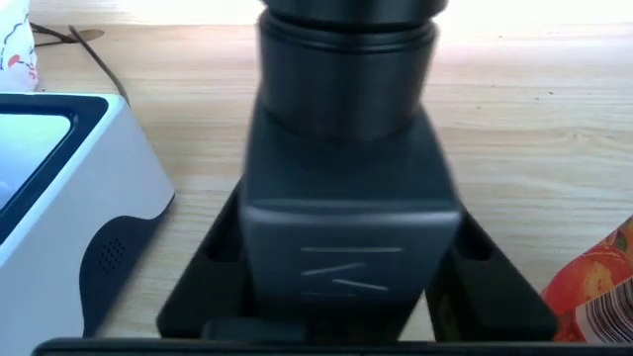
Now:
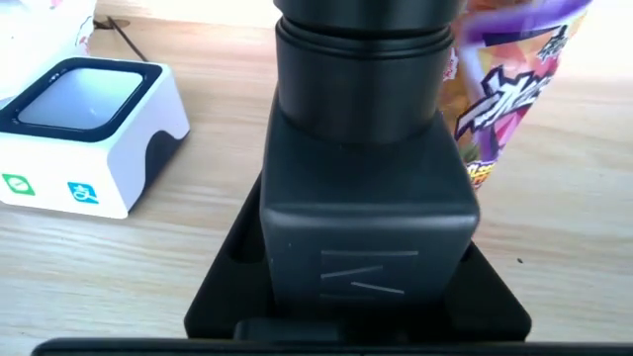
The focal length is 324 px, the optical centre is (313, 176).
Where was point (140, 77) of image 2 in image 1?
[67, 121]
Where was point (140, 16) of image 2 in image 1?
[115, 23]
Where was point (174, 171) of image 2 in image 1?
[151, 275]
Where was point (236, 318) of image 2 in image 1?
on the gripper
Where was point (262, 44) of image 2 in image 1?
hidden
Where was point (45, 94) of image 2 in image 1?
out of view
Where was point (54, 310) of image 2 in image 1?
out of view
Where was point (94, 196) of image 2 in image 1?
out of view
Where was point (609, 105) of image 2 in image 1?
out of view
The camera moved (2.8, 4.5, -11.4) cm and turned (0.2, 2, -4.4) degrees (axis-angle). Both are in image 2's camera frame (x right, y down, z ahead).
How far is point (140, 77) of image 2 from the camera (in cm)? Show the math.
Match in image 1: (67, 121)
Lens distortion: small
With the camera's turn undone = (67, 121) rotated by (-0.2, -2, 4.4) degrees = (54, 101)
Disparity in x = 54 - 140 = -86 px
Pixels from centre = 54 - 313 = -259 px
Depth = (focal length * move right - pixels from centre * move ahead) / disparity = (324 * 2.8 - (-259) * (-11.4)) / (-86) = (907.2 - 2952.6) / (-86) = -2045.4 / (-86) = 23.8 cm
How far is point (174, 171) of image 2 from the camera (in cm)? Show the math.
Match in image 1: (151, 275)
Lens distortion: small
With the camera's turn undone = (151, 275) rotated by (-0.2, -2, 4.4) degrees = (129, 265)
Disparity in y = 265 - 171 = 94 px
Pixels from centre = 265 - 176 = 89 px
Depth = (focal length * move down - pixels from centre * move ahead) / disparity = (324 * 4.5 - 89 * (-11.4)) / 94 = (1458 - (-1014.6)) / 94 = 2472.6 / 94 = 26.3 cm
